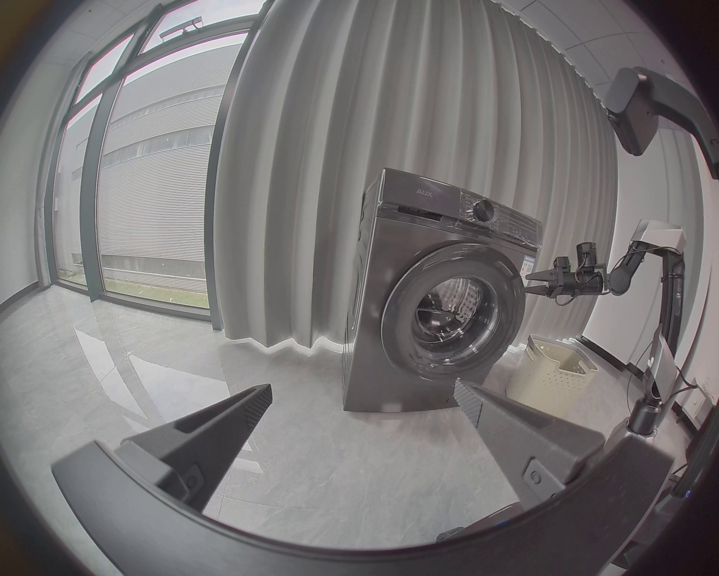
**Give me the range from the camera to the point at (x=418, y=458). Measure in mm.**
519 mm

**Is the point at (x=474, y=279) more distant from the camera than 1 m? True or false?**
false

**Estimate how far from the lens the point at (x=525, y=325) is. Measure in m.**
1.200 m

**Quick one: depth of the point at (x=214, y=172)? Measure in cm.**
70.5 cm

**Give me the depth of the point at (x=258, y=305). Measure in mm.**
868 mm

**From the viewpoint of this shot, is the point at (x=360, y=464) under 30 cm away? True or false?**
false

